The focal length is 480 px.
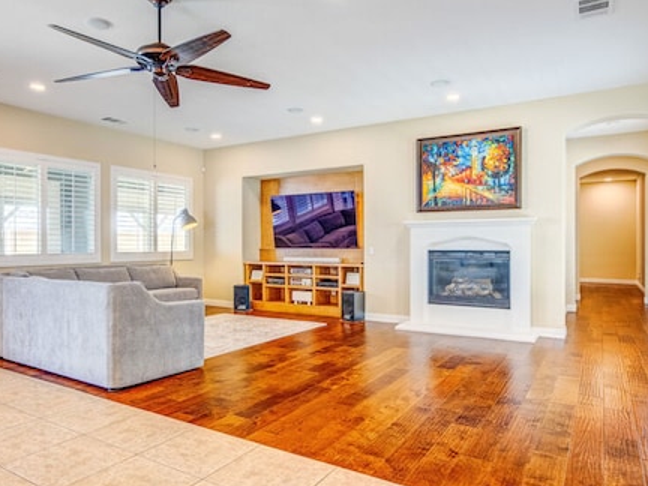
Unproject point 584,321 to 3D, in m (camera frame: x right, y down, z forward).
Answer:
(3.85, 1.18, 7.63)

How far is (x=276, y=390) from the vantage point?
12.8 feet

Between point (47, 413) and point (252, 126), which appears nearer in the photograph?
point (47, 413)

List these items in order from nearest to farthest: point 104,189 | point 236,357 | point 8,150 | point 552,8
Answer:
point 552,8, point 236,357, point 8,150, point 104,189

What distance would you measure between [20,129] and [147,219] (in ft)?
7.91

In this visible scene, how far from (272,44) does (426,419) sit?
3.42 metres

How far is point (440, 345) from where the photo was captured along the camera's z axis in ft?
18.9

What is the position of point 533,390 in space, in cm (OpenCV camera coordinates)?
(167, 119, 408)

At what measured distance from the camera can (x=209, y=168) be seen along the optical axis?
364 inches

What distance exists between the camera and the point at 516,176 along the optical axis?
6.58 m

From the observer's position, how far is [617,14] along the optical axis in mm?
4124

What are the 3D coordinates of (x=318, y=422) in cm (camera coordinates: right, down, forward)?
(-5, 120, 323)

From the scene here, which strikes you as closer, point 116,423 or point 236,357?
point 116,423

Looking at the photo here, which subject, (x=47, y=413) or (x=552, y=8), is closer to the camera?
(x=47, y=413)

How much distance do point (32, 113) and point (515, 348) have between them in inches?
271

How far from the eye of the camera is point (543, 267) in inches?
256

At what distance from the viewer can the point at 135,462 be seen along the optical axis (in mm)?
2549

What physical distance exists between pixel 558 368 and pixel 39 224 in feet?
21.3

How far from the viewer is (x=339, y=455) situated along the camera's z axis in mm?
2735

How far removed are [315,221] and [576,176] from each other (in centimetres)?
493

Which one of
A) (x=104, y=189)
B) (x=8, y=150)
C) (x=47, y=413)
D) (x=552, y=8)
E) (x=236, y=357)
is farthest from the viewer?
(x=104, y=189)

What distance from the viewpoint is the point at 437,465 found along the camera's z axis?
2643mm

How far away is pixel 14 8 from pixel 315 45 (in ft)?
8.26
